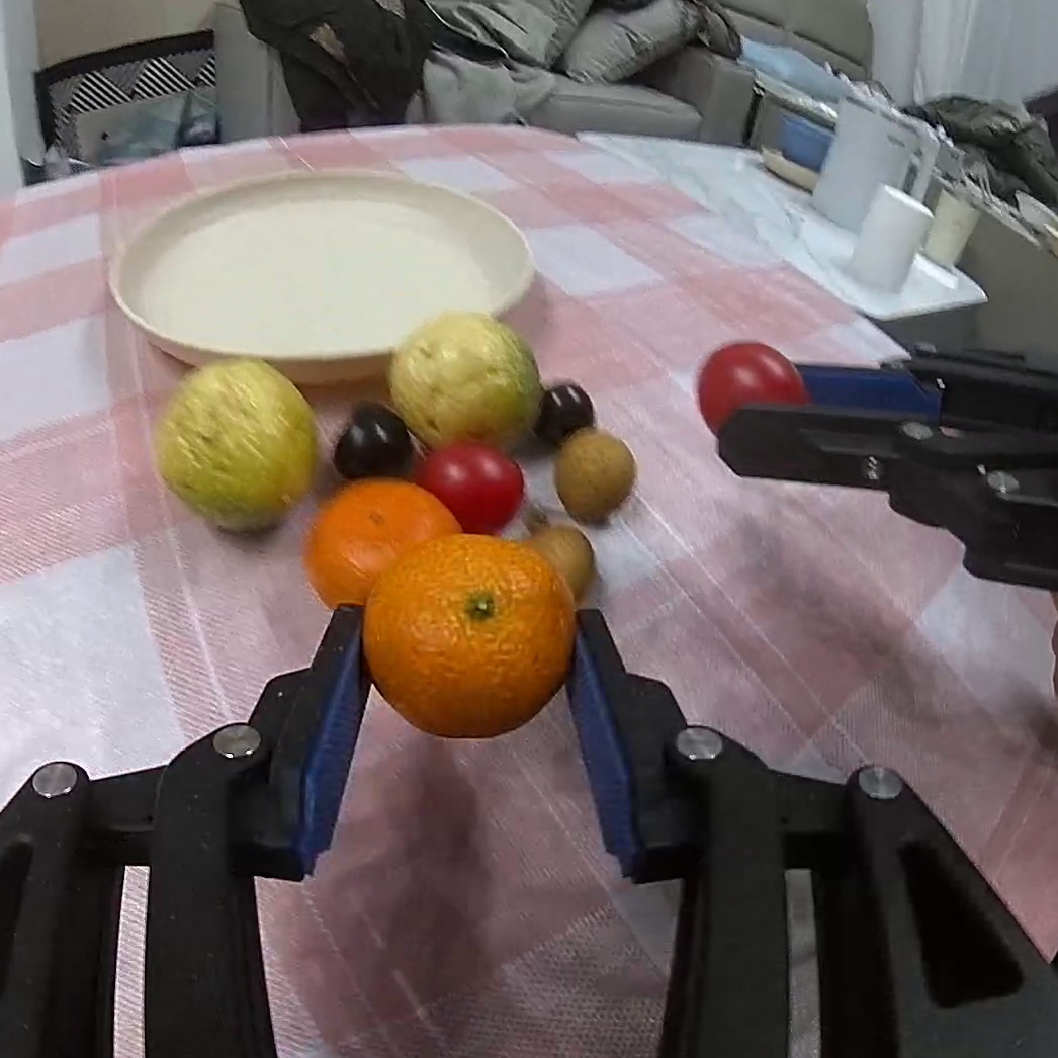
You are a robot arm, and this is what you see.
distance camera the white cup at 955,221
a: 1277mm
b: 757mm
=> b
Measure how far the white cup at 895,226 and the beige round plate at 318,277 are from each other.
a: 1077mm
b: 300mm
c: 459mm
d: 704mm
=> d
